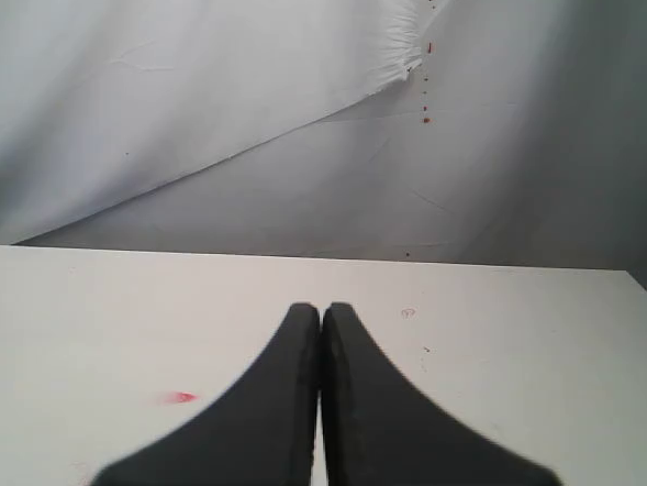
[INFO] front-most of the spot at (461,275), the spot at (369,179): The spot at (461,275).
[INFO] depth at the spot at (460,94): 35.2 inches.
[INFO] the spot at (48,419) ↔ the spot at (363,145) distance: 25.8 inches.
